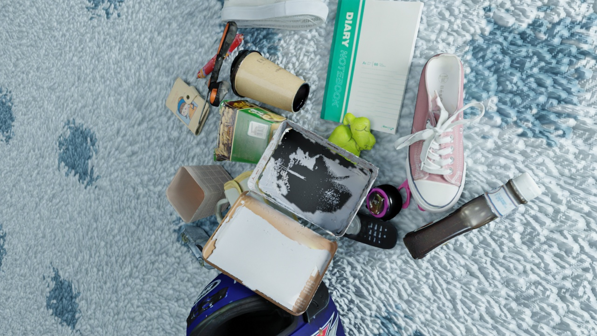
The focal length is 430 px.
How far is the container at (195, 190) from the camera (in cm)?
88.9
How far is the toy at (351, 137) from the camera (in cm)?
73.9
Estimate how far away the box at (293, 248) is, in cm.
67.5
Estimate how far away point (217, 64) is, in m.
0.812
